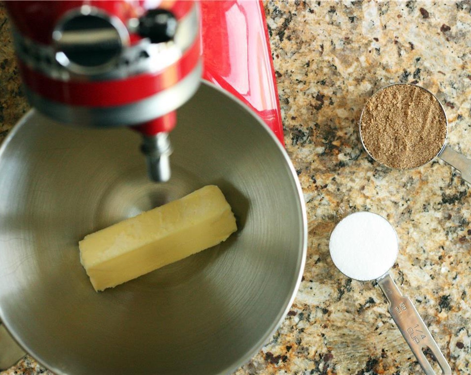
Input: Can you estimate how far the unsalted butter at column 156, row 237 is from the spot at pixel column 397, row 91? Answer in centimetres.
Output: It's about 24.3cm.
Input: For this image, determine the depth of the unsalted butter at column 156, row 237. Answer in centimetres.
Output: That's 61.3cm.
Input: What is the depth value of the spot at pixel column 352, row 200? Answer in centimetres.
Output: About 68.2cm from the camera.
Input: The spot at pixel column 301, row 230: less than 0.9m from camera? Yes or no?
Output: Yes
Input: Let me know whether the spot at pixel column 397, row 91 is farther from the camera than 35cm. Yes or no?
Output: Yes
